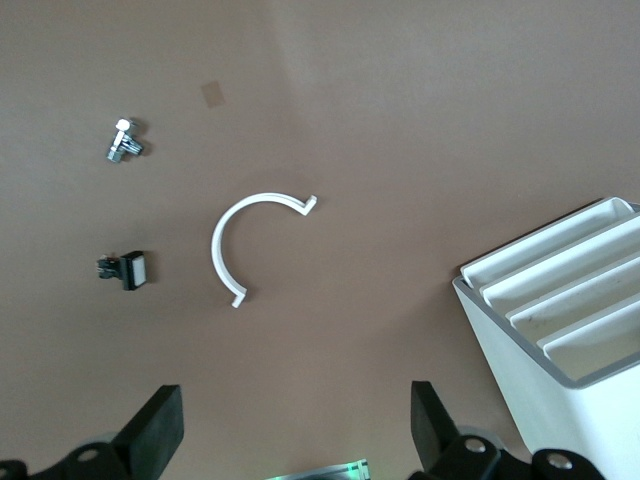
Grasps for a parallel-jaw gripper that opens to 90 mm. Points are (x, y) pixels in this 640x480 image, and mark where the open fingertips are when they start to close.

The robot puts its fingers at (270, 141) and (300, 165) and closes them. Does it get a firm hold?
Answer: No

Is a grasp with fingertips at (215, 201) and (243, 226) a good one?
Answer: Yes

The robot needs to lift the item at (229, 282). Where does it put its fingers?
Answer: [[217, 211], [235, 224]]

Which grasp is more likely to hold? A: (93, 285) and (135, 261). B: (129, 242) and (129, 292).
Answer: B

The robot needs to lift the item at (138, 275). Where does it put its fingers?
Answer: [[119, 245], [136, 294]]

